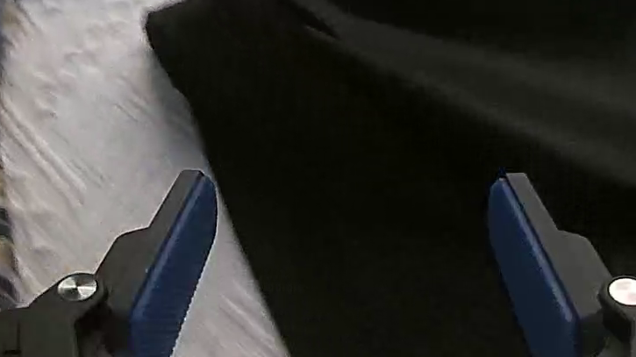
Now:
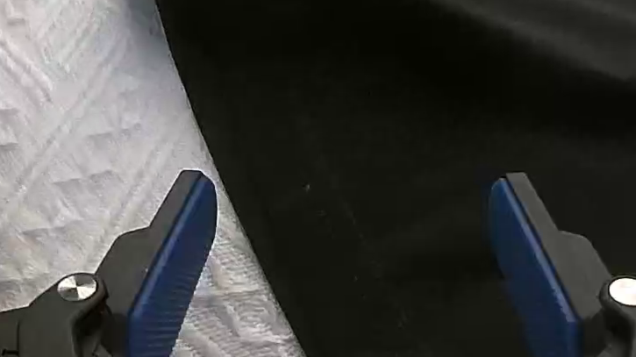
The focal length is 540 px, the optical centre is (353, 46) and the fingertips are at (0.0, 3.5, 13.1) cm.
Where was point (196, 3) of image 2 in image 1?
[234, 112]
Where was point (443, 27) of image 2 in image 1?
[479, 140]
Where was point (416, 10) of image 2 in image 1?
[453, 124]
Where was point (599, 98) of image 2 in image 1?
[623, 205]
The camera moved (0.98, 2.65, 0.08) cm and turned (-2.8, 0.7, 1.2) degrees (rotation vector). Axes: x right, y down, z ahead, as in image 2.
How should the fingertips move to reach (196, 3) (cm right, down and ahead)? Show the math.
In image 1: (234, 112)
Lens distortion: small
Without the rotation = (234, 112) rotated by (2.8, -0.7, -1.2) degrees = (229, 88)
Shift in y = 88 - 3 = 85 px
Pixels from centre = 88 - 46 = 42 px
Depth = (focal length × move down - pixels from centre × move ahead) / shift = (540 × 2.65 - 42 × 0.08) / 85 = (1431 - 3.36) / 85 = 1427.64 / 85 = 16.8 cm
Right of the camera ≈ -5.1 cm
Down from the camera ≈ -1.4 cm
Offset = (right, down, depth) - fingertips = (-5.1, -1.4, 16.8) - (0.0, 3.5, 13.1) = (-5.1, -4.9, 3.7) cm
Would closing now pinch that exact spot? no
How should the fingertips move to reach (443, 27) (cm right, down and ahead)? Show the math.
In image 1: (479, 140)
Lens distortion: small
Without the rotation = (479, 140) rotated by (2.8, -0.7, -1.2) degrees = (473, 110)
Shift in y = 110 - 27 = 83 px
Pixels from centre = 110 - 46 = 64 px
Depth = (focal length × move down - pixels from centre × move ahead) / shift = (540 × 2.65 - 64 × 0.08) / 83 = (1431 - 5.12) / 83 = 1425.88 / 83 = 17.2 cm
Right of the camera = (x - centre x) × depth / focal length = (443 - 353) × 17.2 / 540 = 2.9 cm
Down from the camera = (y - centre y) × depth / focal length = (27 - 46) × 17.2 / 540 = -0.6 cm
Offset = (right, down, depth) - fingertips = (2.9, -0.6, 17.2) - (0.0, 3.5, 13.1) = (2.9, -4.1, 4.1) cm
Would closing now pinch that exact spot? no
